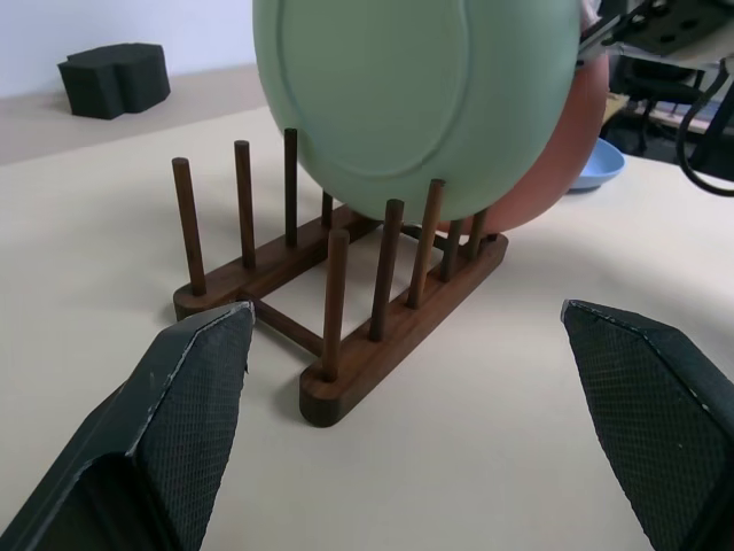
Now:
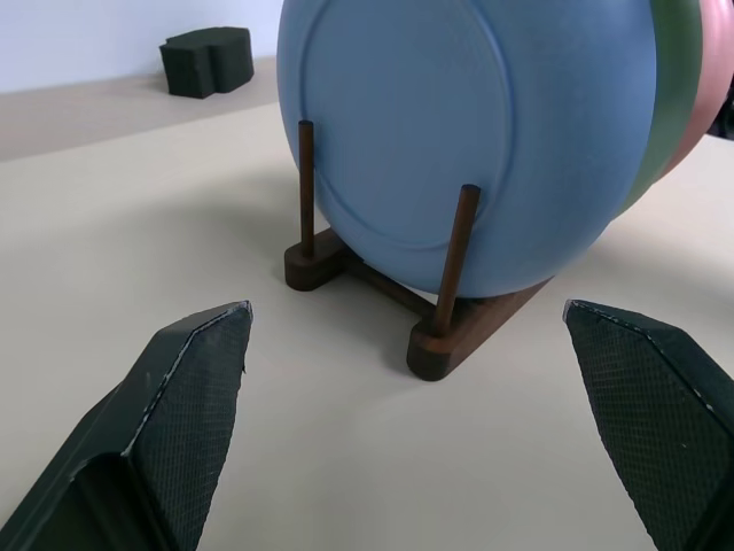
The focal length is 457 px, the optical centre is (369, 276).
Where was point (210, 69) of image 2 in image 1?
[117, 88]
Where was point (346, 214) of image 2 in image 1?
moved
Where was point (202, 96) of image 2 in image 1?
[110, 117]
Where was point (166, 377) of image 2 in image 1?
on the gripper
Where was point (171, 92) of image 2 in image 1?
[74, 113]
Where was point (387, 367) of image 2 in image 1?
[285, 410]
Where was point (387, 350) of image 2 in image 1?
[287, 391]
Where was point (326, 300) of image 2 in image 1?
hidden
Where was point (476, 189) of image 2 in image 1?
moved
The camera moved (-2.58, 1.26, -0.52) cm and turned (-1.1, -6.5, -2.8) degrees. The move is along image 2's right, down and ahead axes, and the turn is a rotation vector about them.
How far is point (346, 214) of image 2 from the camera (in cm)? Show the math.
Match in image 1: it moved, so can't triangulate
Estimated depth: about 23.5 cm
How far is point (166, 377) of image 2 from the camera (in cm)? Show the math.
Match in image 1: it moves with the camera, so can't triangulate
Estimated depth: about 6.5 cm
